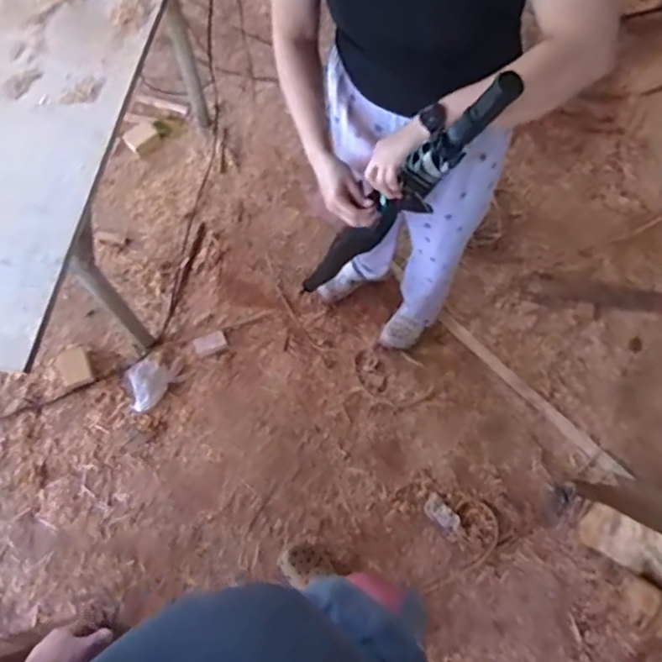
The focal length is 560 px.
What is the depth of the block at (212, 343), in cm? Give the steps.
Opposite edges: (194, 350), (226, 338)
Real size ~ 10.3 cm
Size in pixels = sqrt((226 - 194)**2 + (350 - 338)**2) = 34 px
Distance = focal length * real size / size in pixels = 560 * 10.3 / 34 = 169.6 cm
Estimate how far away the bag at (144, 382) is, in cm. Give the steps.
Opposite edges: (145, 358), (145, 412)
Real size ~ 15.6 cm
Size in pixels = 412 - 358 = 54 px
Distance = focal length * real size / size in pixels = 560 * 15.6 / 54 = 161.8 cm
